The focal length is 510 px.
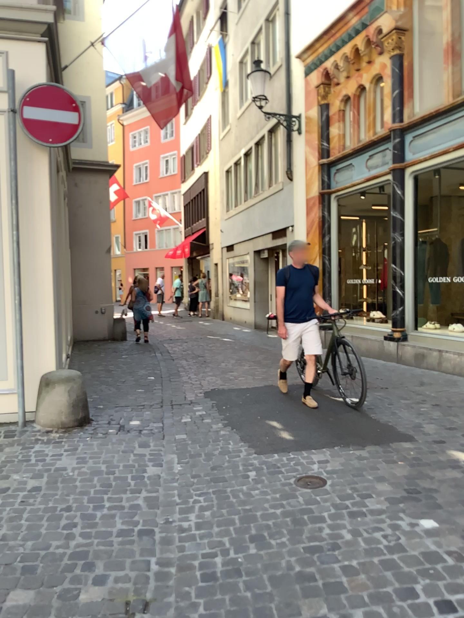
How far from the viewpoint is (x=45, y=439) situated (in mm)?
4129

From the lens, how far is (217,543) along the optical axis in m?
2.59

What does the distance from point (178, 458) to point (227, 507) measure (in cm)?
87

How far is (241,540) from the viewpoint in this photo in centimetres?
261

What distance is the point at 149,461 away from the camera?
12.2ft

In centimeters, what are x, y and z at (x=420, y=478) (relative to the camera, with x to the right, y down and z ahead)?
(120, 109, 327)

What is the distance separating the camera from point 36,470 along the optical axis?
3488mm

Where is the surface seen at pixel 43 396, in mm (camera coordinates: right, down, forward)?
(-1667, 781, 4500)

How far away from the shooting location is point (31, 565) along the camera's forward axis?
2402 mm

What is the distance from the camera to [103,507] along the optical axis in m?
2.98

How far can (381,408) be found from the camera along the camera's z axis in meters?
4.93

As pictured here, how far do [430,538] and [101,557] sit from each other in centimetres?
161

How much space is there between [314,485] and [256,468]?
0.48 metres

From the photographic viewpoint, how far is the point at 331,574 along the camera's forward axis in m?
2.28

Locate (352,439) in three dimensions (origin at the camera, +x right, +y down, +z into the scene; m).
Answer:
(0.95, 1.05, 4.05)
